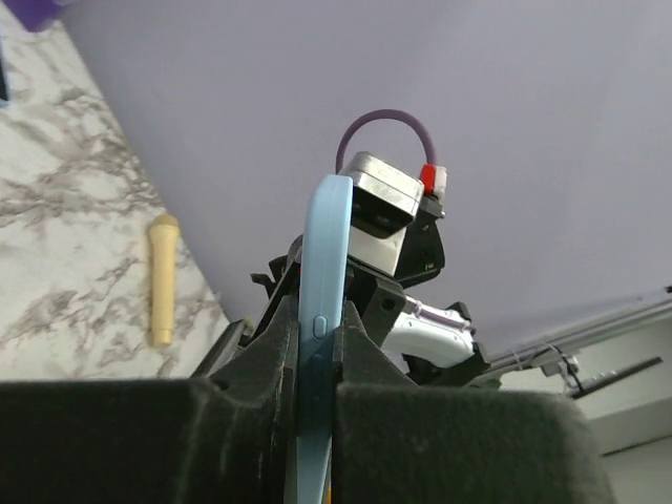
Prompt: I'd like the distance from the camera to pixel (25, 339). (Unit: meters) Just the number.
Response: 0.438

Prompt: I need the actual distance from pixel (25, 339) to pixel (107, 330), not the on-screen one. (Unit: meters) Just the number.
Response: 0.114

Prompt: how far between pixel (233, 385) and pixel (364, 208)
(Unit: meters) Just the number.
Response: 0.159

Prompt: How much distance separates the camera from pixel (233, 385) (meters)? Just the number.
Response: 0.074

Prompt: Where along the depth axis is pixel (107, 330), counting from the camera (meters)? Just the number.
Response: 0.548

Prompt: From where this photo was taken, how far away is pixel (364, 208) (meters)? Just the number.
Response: 0.222

